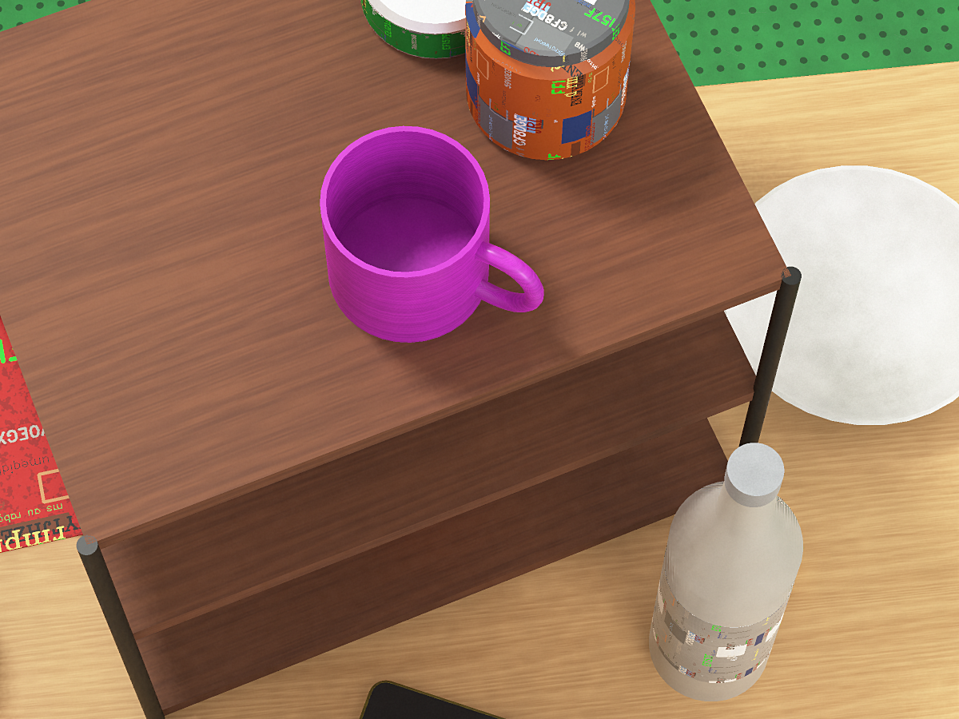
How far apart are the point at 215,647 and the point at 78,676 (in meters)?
0.088

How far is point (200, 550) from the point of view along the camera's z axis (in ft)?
4.967

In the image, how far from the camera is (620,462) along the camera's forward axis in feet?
5.582

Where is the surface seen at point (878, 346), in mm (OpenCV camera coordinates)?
(262, -9, 1744)

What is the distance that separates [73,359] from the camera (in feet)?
4.572

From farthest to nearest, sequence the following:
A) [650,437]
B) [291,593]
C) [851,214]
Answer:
1. [851,214]
2. [291,593]
3. [650,437]

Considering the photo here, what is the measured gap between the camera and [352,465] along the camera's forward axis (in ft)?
5.036

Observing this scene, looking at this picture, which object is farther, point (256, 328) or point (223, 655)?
point (223, 655)

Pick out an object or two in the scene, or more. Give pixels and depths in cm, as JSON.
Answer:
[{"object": "mug", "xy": [413, 227], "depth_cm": 142.0}, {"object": "bowl", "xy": [862, 295], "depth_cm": 175.8}]

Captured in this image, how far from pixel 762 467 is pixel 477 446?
0.210m

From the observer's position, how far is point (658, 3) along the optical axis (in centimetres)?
282.3

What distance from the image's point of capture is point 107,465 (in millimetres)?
1370

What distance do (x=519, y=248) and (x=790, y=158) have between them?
43.7cm

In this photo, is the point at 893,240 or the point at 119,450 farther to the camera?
the point at 893,240

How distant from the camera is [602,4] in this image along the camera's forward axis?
1350 millimetres

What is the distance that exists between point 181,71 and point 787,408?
49.2cm

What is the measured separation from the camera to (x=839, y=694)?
1654mm

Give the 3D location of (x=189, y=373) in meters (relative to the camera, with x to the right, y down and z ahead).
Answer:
(-0.152, 0.007, 1.390)
